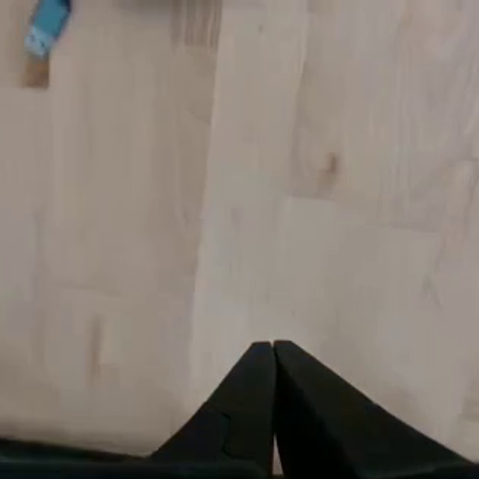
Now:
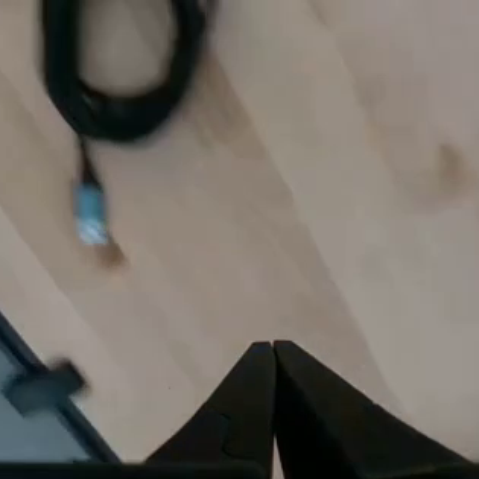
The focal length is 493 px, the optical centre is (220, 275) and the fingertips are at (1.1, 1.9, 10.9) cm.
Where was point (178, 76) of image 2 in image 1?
out of view
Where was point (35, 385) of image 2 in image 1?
out of view
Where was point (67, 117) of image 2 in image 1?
out of view
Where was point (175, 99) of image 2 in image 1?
out of view
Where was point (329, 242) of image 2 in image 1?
[217, 177]
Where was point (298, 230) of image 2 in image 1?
[201, 152]
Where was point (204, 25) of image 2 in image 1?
out of view
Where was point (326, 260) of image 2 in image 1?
[207, 191]
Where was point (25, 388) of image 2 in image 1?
out of view
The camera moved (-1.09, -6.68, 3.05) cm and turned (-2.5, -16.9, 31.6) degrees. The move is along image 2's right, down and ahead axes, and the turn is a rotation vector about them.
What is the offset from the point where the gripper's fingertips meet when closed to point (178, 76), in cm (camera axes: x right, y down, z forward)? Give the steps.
Match in image 1: out of view, so can't triangulate
Depth: about 20.9 cm
Right of the camera = (x - centre x) * depth / focal length = (178 - 220) * 20.9 / 493 = -1.8 cm
Down from the camera = (y - centre y) * depth / focal length = (76 - 275) * 20.9 / 493 = -8.4 cm
From the fingertips = (right, down, depth) - fingertips = (-1.8, -8.4, 20.9) - (1.1, 1.9, 10.9) = (-2.9, -10.3, 10.0) cm
Is that point where the fingertips would close? no
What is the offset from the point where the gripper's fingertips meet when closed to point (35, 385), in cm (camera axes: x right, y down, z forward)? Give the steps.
Match in image 1: out of view, so can't triangulate
Depth: about 31.6 cm
Right of the camera = (x - centre x) * depth / focal length = (35 - 220) * 31.6 / 493 = -11.9 cm
Down from the camera = (y - centre y) * depth / focal length = (385 - 275) * 31.6 / 493 = 7.1 cm
From the fingertips = (right, down, depth) - fingertips = (-11.9, 7.1, 31.6) - (1.1, 1.9, 10.9) = (-13.0, 5.2, 20.7) cm
Is that point where the fingertips would close? no
